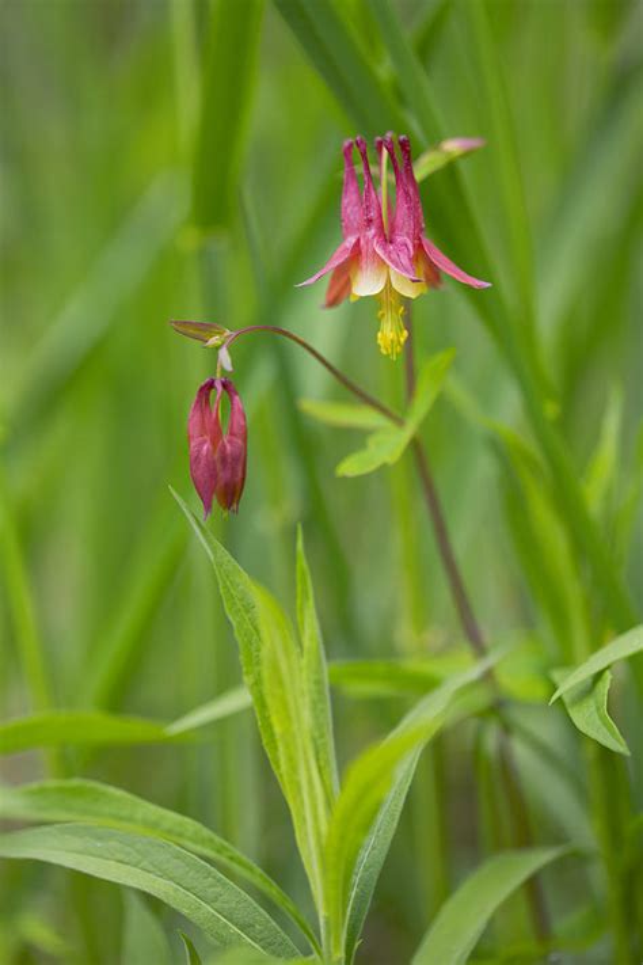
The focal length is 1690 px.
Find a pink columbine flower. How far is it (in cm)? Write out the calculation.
Position in the image: (384, 243)
Edges: (376, 140), (395, 357)
Apparent size = √((395 - 376)² + (357 - 140)²) = 218 px
Physical size ≈ 3.9 cm
Distance = focal length × physical size / apparent size = 1690 × 3.9 / 218 = 30.2 cm
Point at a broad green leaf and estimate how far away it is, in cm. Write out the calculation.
Position in the image: (276, 698)
Edges: (174, 494), (320, 910)
Apparent size = √((320 - 174)² + (910 - 494)²) = 441 px
Physical size ≈ 7.5 cm
Distance = focal length × physical size / apparent size = 1690 × 7.5 / 441 = 28.7 cm
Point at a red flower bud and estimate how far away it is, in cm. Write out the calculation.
Position in the image: (217, 447)
Edges: (215, 379), (221, 508)
Apparent size = √((221 - 215)² + (508 - 379)²) = 129 px
Physical size ≈ 2.2 cm
Distance = focal length × physical size / apparent size = 1690 × 2.2 / 129 = 28.8 cm
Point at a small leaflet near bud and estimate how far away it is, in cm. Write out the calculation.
Position in the image: (202, 331)
Edges: (170, 323), (227, 337)
Apparent size = √((227 - 170)² + (337 - 323)²) = 59 px
Physical size ≈ 1.0 cm
Distance = focal length × physical size / apparent size = 1690 × 1.0 / 59 = 28.6 cm
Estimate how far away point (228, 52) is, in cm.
35.6
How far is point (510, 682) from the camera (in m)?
0.35
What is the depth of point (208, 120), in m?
0.37
